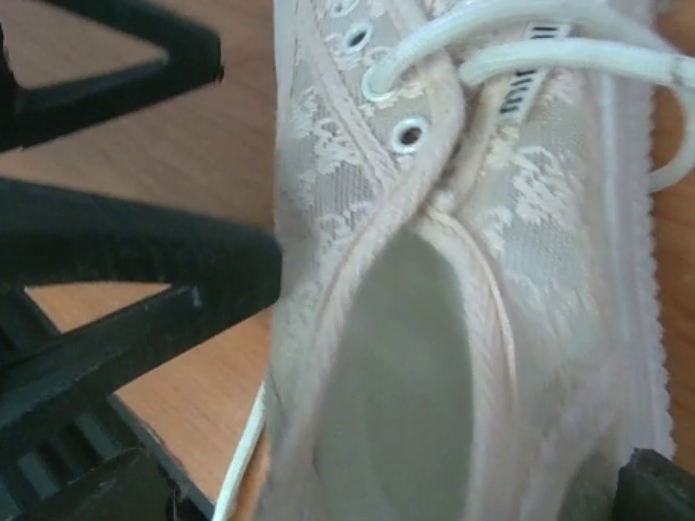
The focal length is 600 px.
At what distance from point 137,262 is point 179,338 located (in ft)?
0.070

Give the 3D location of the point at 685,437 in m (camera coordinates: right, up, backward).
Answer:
(0.078, -0.041, -0.133)

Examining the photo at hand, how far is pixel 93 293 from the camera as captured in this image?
24.6 cm

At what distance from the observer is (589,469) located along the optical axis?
89 mm

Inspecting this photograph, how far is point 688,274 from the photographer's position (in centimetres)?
14.1

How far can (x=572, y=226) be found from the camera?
0.100 meters

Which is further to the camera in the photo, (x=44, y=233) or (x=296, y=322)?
(x=296, y=322)

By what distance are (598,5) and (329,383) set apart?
0.302 ft

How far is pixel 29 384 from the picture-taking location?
0.354ft

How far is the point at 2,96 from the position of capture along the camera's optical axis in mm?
174

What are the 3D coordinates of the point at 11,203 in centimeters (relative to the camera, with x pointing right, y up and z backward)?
(-4.8, 0.8, -8.7)

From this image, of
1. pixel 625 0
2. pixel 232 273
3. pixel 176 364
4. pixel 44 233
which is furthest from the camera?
pixel 176 364

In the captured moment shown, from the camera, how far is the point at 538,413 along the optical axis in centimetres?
8.9

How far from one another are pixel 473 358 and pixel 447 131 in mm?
43

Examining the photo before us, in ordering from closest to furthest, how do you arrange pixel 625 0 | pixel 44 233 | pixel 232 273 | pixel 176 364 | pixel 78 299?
pixel 44 233, pixel 232 273, pixel 625 0, pixel 176 364, pixel 78 299

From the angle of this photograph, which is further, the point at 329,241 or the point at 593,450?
the point at 329,241

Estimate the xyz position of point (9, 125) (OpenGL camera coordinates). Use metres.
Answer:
(-0.099, 0.039, -0.180)

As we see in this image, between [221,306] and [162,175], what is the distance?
0.145 meters

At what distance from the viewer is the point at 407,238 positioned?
10.6cm

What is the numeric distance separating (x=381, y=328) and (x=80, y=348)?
55 millimetres

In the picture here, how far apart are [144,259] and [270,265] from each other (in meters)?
0.023

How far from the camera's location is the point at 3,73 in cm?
17.0

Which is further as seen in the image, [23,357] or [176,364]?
[176,364]
